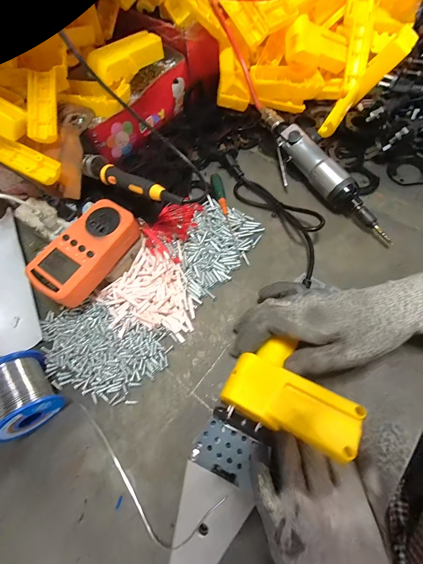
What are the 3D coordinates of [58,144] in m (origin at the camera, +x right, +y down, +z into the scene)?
(-0.198, -0.178, 0.356)

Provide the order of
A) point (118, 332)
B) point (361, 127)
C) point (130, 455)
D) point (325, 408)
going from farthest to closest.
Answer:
point (361, 127) > point (118, 332) > point (130, 455) > point (325, 408)

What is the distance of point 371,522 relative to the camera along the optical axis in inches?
7.52

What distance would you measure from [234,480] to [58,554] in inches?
6.80

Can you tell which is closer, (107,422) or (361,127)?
(107,422)

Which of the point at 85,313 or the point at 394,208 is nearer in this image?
the point at 85,313

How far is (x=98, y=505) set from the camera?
0.856ft

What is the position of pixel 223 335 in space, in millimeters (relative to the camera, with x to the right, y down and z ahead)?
(15, 63, 324)

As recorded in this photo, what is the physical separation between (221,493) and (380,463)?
15.0 centimetres

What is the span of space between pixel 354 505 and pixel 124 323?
0.887 ft

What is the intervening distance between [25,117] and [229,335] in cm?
36.4

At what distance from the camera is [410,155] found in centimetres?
41.5

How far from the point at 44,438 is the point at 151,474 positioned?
123mm

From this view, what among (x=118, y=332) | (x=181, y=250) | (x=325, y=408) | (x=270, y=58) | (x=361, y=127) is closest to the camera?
(x=325, y=408)

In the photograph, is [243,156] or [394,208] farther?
[243,156]

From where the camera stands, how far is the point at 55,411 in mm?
288

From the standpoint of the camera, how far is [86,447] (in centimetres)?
28.1

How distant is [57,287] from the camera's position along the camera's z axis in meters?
0.290

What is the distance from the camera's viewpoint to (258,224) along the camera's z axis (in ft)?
1.254

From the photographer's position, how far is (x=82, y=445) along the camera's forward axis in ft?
0.925

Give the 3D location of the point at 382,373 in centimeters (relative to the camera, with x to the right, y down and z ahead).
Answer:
(18.2, 9.8, 29.1)

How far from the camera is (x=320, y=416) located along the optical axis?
22.4 cm

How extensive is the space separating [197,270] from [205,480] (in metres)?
0.220
